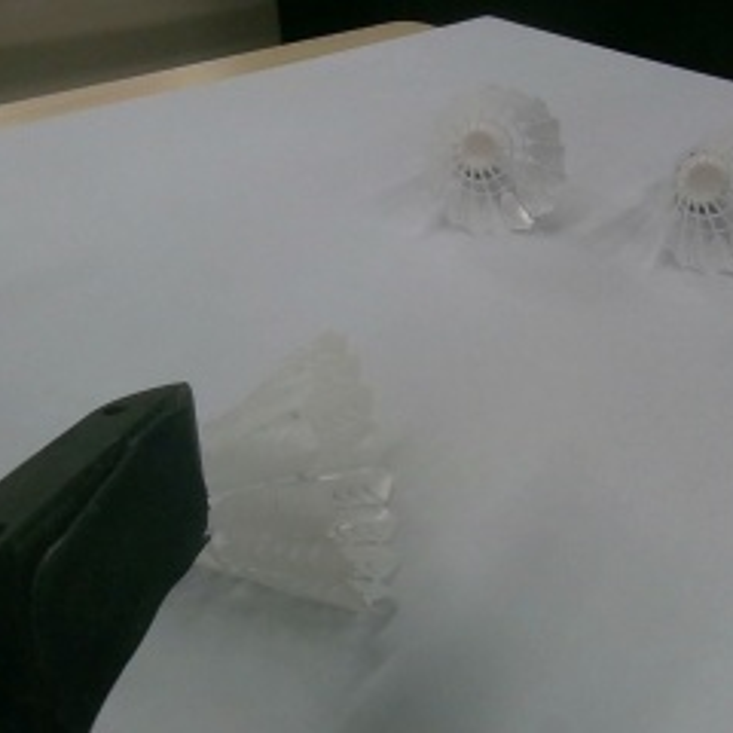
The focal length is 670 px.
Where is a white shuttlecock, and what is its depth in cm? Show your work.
Position in the image: (499, 160)
Endpoints: (499, 90), (499, 230)
Span in pixels = 230 - 90 = 140 px
Physical span ~ 6.0 cm
Distance from the camera = focal length * physical span / span in pixels = 670 * 6.0 / 140 = 28.7 cm
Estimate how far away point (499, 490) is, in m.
0.190
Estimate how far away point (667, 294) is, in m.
0.270
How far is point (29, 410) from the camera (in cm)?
20.1
